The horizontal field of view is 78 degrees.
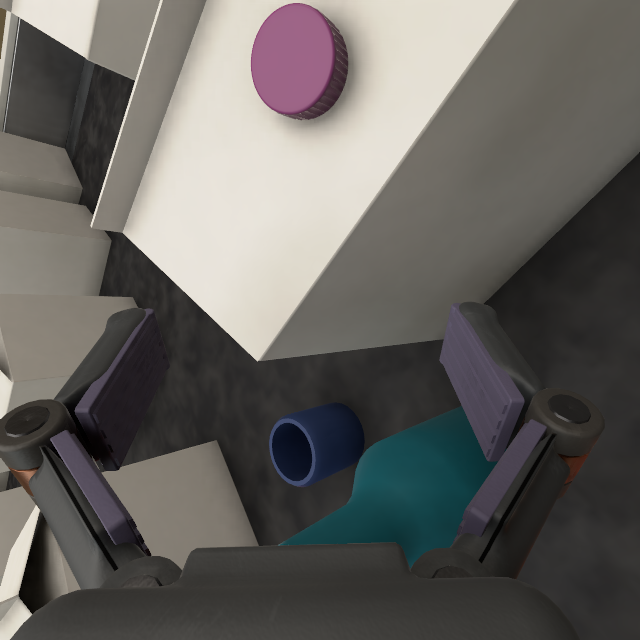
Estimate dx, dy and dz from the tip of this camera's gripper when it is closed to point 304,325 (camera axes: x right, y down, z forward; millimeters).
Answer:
(-2, -2, 46)

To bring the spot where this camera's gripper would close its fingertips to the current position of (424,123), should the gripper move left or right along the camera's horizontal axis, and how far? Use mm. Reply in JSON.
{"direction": "right", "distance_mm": 39}

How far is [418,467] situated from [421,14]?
19.2 centimetres

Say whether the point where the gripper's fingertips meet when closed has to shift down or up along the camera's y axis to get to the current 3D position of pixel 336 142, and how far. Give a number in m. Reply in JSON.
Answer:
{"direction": "up", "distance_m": 0.067}

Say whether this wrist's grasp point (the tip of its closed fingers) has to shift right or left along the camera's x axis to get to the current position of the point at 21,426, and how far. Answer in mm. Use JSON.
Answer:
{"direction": "left", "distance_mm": 60}

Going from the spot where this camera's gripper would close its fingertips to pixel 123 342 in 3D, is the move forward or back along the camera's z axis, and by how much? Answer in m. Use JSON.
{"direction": "back", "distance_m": 0.023}

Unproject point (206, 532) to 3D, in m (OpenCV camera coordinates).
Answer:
(-0.139, 0.261, 0.485)

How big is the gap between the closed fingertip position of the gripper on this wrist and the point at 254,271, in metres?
0.048

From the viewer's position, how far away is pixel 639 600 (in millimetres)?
258

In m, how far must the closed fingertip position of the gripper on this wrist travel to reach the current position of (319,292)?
0.035

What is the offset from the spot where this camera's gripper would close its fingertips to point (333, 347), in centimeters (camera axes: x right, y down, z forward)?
(1.3, 1.1, 8.3)

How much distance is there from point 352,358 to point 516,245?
0.201 meters

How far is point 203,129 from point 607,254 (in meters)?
0.266

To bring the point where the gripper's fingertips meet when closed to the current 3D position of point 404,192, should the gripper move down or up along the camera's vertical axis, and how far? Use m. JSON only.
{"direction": "up", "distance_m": 0.052}

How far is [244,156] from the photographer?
156 millimetres

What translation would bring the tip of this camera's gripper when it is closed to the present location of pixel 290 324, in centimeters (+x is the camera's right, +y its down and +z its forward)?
(-0.8, -0.3, 3.8)

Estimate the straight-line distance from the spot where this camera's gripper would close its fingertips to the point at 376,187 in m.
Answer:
0.057

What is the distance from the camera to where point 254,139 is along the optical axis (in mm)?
153

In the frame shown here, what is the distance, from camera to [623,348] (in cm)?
26.2

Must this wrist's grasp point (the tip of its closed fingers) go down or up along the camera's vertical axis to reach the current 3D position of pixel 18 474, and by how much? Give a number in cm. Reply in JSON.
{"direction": "down", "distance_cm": 3.0}
